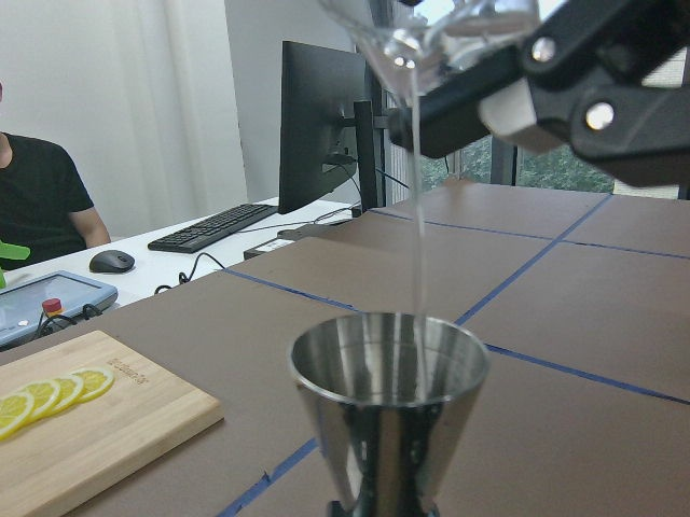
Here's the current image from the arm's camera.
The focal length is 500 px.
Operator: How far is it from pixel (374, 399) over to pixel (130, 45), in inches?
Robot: The distance separating pixel (374, 399) and pixel (130, 45) is roughly 108.2 in.
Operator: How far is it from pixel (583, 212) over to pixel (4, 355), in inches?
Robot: The distance separating pixel (583, 212) and pixel (4, 355) is roughly 39.2 in.
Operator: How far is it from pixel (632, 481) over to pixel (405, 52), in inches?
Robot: The distance separating pixel (632, 481) and pixel (405, 52) is roughly 14.1 in.
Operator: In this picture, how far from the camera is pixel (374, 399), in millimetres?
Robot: Along the camera's viewing axis, pixel (374, 399) is 203 mm out.
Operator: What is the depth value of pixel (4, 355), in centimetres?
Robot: Pixel (4, 355) has a depth from the camera of 55.9 cm.
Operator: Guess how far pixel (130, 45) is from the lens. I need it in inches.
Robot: From the lens, pixel (130, 45) is about 97.3 in away.
